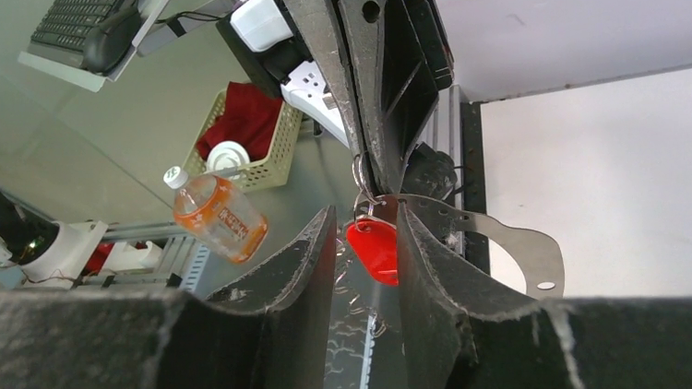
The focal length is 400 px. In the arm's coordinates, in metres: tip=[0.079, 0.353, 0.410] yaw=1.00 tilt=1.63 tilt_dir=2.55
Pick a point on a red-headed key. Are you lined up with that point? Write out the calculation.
Red-headed key: at (376, 249)
Going straight down, the gripper lands at: (382, 243)
Gap right in the image ≈ -0.004 m
Gap up in the image ≈ 0.002 m
Image right, in the arm's axes = (cos(yaw), sin(yaw)) = (cos(1.00), sin(1.00)) = (0.540, 0.841)
Image up, in the arm's axes = (-sin(yaw), cos(yaw)) = (-0.841, 0.540)
Move = gap right × image right + gap up × image up = -0.004 × (0.540, 0.841) + 0.002 × (-0.841, 0.540) = (-0.004, -0.002) m
Goal = tip + move = (0.079, 0.353) + (-0.004, -0.002) = (0.075, 0.351) m
Length of the move = √((-0.004)² + (-0.002)²) = 0.004 m
Lined up (within 0.02 m)? 0.004 < 0.02, so yes
